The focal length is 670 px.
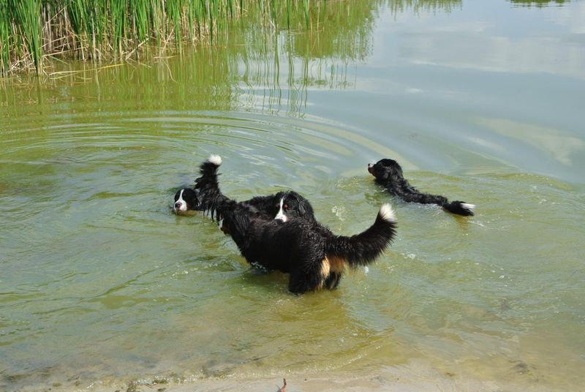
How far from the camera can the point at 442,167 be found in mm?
8305

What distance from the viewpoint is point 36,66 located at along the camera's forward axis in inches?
472

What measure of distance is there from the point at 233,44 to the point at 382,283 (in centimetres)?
1046

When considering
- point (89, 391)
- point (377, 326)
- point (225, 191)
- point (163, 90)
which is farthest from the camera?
point (163, 90)

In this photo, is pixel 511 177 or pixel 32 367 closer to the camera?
pixel 32 367

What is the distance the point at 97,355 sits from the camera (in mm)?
4438

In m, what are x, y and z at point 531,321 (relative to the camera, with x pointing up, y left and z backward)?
(-0.91, -1.73, -4.88)

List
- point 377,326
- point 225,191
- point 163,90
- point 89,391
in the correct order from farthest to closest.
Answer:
point 163,90 → point 225,191 → point 377,326 → point 89,391

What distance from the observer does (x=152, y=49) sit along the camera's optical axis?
14.2 meters

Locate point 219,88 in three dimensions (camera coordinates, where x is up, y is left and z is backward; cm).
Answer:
(185, 127, -1165)

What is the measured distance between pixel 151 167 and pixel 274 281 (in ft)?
10.8

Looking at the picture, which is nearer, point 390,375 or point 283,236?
point 390,375

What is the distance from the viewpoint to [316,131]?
9.51 metres

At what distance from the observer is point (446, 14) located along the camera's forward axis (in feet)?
61.6

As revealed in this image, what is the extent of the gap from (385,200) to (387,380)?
3536 mm

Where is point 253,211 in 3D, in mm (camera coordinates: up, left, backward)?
(-143, 355, -6102)

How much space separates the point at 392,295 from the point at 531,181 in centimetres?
314

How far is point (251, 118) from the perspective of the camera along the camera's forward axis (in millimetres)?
10023

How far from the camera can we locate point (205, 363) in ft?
14.2

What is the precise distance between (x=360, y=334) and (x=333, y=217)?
232 centimetres

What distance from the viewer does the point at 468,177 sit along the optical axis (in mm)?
7895

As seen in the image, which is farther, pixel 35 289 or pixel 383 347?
pixel 35 289

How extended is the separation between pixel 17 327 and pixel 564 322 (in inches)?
154
